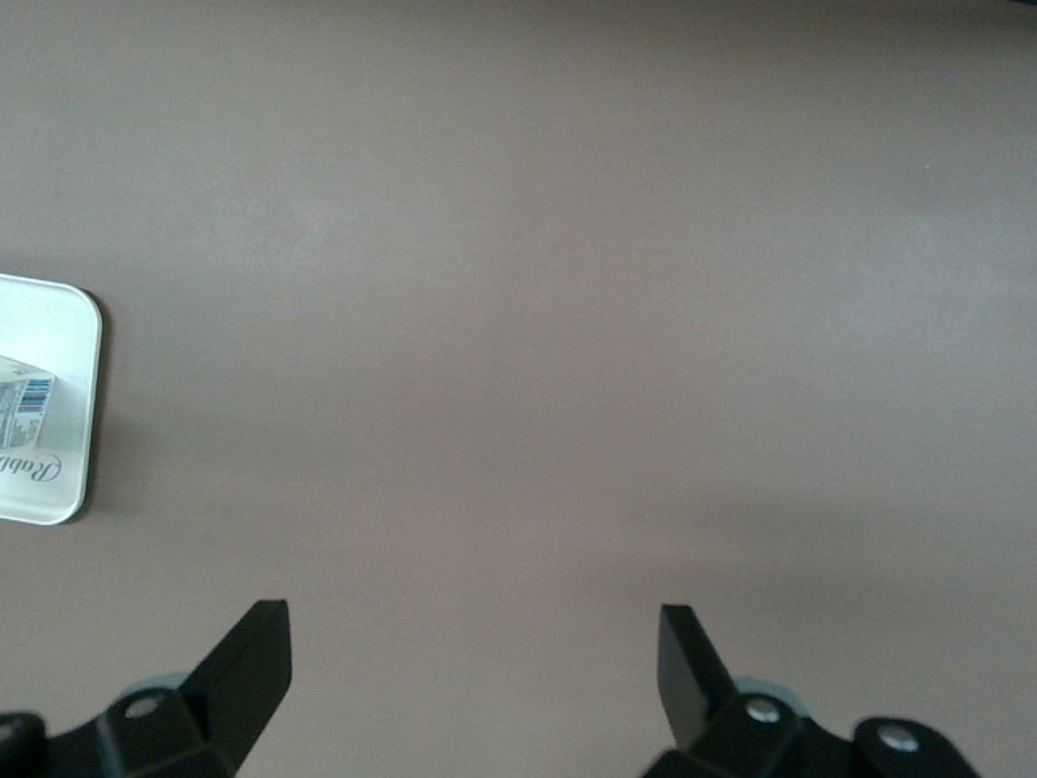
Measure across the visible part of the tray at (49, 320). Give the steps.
True size ≈ 22.0 cm
Edge pixels: (51, 282), (51, 524)
Size in the image = 524 - 282 = 242 px
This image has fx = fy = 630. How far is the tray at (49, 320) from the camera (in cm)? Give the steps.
Depth = focal length × true size / size in the image = 630 × 22.0 / 242 = 57.3 cm
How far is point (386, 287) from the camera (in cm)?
55.3
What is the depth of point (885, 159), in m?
0.53
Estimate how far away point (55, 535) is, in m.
0.58
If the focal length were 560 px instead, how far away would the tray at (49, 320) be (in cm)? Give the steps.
Depth = focal length × true size / size in the image = 560 × 22.0 / 242 = 50.9 cm
